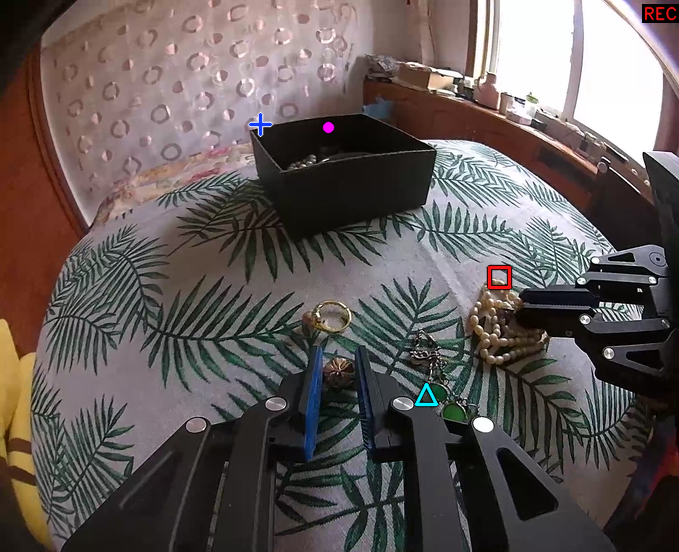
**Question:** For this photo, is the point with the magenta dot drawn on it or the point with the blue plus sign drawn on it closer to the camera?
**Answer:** point with the magenta dot drawn on it

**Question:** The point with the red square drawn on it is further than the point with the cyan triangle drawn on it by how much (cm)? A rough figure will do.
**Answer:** 5

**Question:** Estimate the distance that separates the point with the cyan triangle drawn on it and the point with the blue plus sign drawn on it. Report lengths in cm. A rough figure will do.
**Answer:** 206

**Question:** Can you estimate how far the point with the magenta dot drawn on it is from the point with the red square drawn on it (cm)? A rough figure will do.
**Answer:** 22

